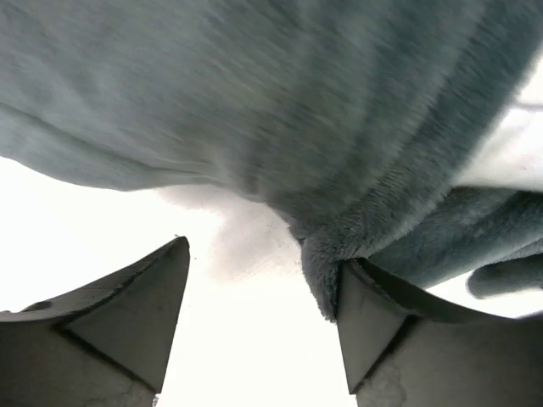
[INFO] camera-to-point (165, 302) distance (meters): 0.12
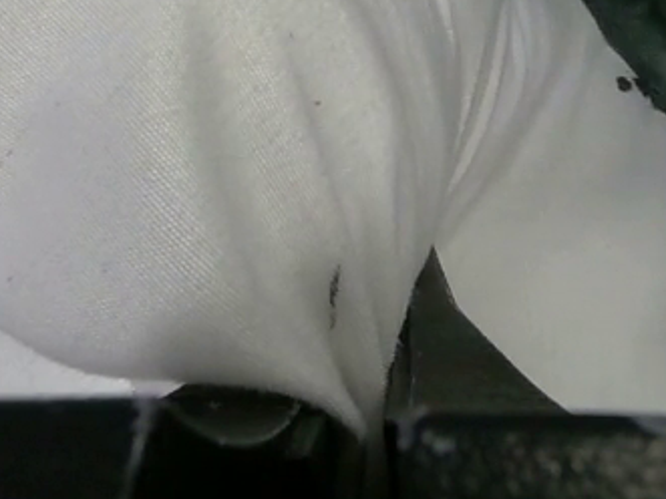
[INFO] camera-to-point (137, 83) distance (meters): 0.10
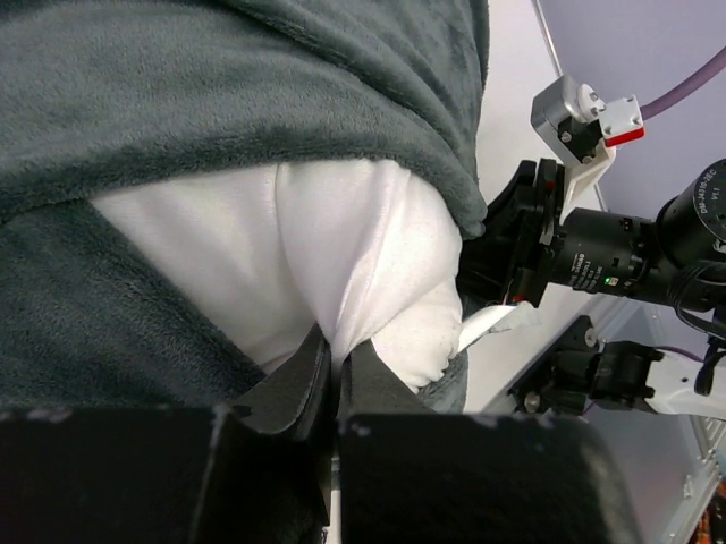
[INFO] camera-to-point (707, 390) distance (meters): 0.48
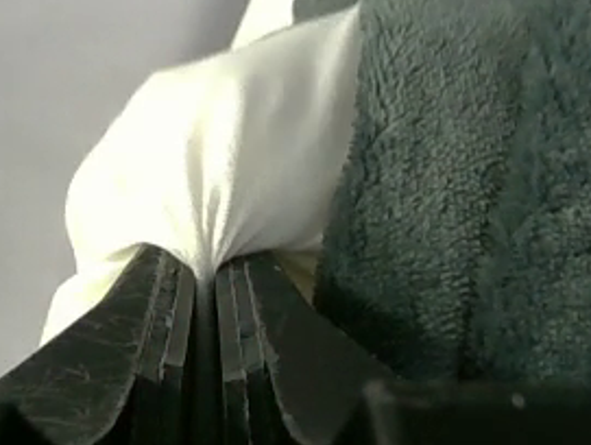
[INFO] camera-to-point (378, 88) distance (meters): 0.14
